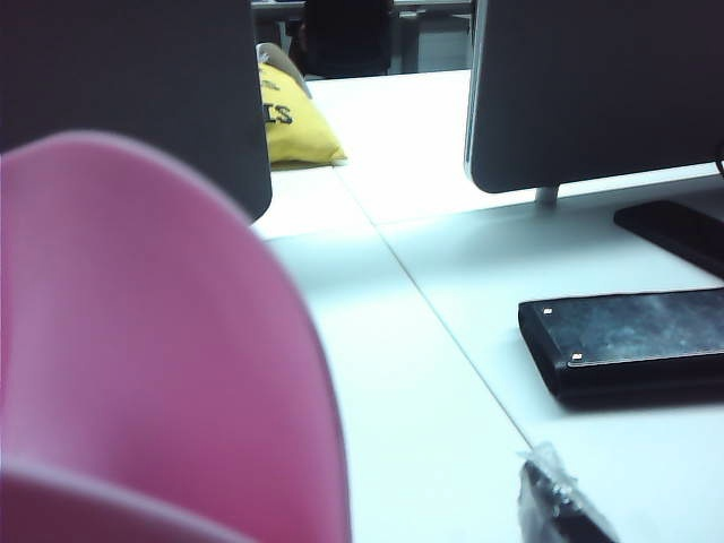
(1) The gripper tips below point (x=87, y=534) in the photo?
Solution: no
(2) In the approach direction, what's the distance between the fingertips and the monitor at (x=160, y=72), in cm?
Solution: 35.2
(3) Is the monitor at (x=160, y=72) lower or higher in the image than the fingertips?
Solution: higher
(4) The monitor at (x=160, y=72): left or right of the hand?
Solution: left
